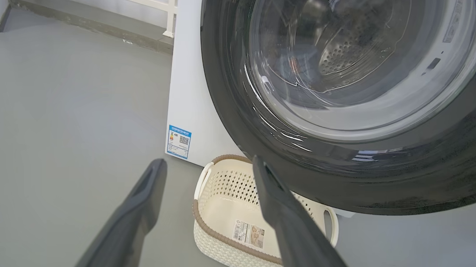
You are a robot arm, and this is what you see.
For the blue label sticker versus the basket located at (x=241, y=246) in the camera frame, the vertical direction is up.
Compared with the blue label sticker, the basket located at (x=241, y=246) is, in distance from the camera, closer.
